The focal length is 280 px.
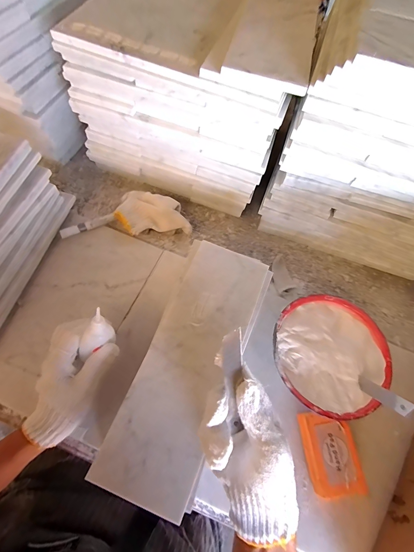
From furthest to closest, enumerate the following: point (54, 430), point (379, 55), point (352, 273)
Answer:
point (352, 273) → point (54, 430) → point (379, 55)

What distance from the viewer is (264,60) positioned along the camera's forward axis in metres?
0.34

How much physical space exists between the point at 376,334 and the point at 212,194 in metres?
0.35

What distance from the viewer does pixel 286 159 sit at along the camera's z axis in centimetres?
40.2

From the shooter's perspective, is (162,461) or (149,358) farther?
(149,358)

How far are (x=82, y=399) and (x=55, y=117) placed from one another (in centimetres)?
47.4

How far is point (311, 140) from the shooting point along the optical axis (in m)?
0.37

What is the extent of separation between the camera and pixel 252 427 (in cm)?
24.3

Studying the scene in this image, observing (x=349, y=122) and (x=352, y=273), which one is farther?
(x=352, y=273)

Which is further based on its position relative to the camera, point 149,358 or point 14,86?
point 14,86

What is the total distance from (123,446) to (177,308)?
15.9 cm

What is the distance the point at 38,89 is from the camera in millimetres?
442

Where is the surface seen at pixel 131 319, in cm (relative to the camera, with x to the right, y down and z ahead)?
(-11.9, 6.8, 43.9)

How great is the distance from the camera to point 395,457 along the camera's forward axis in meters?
0.39

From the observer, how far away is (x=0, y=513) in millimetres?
380

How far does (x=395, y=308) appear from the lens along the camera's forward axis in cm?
50.3

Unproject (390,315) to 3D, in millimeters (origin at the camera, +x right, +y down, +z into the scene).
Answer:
(323, 70, 494)

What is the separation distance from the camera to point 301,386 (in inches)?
14.88

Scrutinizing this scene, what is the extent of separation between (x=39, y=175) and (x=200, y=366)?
1.189 feet

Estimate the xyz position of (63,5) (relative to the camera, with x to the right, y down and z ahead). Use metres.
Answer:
(-0.222, -0.418, 0.432)

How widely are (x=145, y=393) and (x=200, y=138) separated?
36.0 centimetres

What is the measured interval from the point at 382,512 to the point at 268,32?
2.110ft

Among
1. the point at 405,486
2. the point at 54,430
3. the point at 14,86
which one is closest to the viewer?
the point at 54,430
